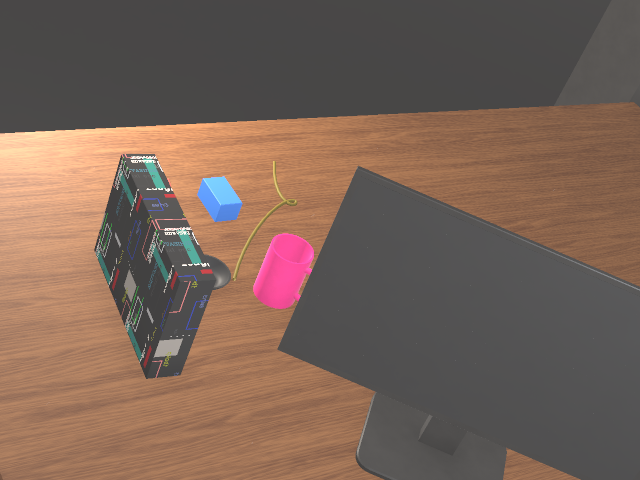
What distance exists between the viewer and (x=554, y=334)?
1.566 meters

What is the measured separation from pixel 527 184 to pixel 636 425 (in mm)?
877

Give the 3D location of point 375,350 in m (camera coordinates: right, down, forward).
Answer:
(0.077, 0.154, 1.652)

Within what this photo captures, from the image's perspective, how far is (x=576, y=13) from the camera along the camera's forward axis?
514.3 cm

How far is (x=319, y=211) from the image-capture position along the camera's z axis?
2.110 meters

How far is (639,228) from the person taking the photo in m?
2.431

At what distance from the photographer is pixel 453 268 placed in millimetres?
1544

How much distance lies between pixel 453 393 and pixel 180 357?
1.271 ft

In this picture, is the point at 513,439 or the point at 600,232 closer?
the point at 513,439

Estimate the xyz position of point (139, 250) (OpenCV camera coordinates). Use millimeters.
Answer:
(-256, 15, 1676)

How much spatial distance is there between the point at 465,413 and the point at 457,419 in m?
0.017

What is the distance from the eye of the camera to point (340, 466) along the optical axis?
1669mm

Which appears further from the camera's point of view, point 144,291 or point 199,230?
point 199,230

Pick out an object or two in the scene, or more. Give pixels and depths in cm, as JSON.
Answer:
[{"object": "monitor", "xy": [470, 342], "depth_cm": 160.6}]

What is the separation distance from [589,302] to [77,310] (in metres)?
0.731

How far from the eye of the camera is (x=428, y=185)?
2.291 meters

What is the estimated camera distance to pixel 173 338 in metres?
1.633

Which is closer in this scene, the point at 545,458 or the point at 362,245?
the point at 362,245
